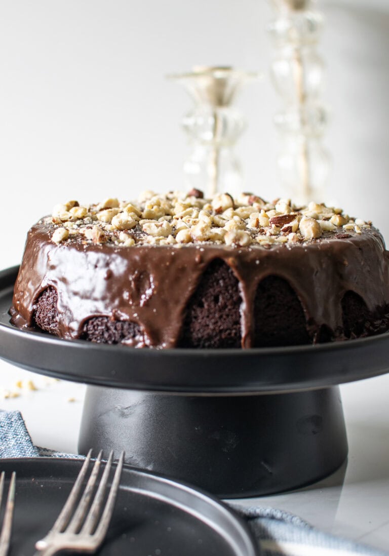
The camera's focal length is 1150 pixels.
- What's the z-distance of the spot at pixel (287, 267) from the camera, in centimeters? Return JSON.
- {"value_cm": 63.0}
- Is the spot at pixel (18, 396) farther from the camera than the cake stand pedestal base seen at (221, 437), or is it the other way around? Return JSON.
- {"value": "spot at pixel (18, 396)"}
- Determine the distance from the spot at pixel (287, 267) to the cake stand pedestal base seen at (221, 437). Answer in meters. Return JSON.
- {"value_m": 0.110}
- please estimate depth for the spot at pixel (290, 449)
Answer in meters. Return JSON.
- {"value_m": 0.675}
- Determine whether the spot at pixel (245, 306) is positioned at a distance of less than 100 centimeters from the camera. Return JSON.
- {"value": true}
